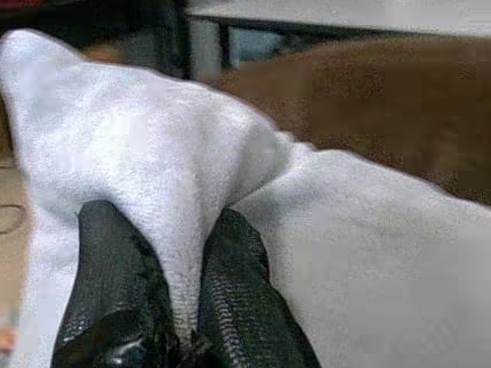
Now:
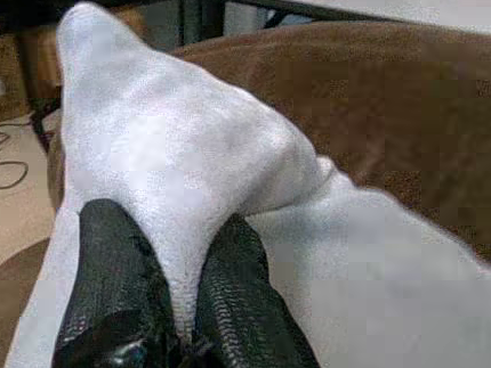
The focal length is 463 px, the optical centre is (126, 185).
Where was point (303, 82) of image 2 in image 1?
[356, 99]
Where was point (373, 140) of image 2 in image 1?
[444, 145]
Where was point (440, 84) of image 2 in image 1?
out of view
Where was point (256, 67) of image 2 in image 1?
[304, 89]
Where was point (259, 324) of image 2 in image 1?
on the gripper
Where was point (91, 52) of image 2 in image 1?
moved
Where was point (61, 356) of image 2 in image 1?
on the gripper
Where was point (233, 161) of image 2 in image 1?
moved
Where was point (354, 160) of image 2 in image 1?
[426, 165]
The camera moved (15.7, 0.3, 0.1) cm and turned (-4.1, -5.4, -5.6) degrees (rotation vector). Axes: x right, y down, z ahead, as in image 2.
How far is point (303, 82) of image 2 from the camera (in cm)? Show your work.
Same point in image 1: (356, 99)
Lens distortion: small
Without the rotation = (356, 99) rotated by (4.1, 5.4, 5.6) degrees = (427, 85)
Parallax in x = 427 - 303 = 124 px
Pixels from centre = 427 - 126 = 301 px
Depth = (focal length * move right - pixels from centre * move ahead) / parallax = (463 * 15.7 - 301 * 0.1) / 124 = (7269.1 - 30.1) / 124 = 7239 / 124 = 58.4 cm
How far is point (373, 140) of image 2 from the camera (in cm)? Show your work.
Same point in image 1: (444, 145)
Lens distortion: small
Without the rotation = (444, 145) rotated by (4.1, 5.4, 5.6) degrees = (520, 143)
Parallax in x = 520 - 373 = 147 px
Pixels from centre = 520 - 126 = 394 px
Depth = (focal length * move right - pixels from centre * move ahead) / parallax = (463 * 15.7 - 394 * 0.1) / 147 = (7269.1 - 39.4) / 147 = 7229.7 / 147 = 49.2 cm
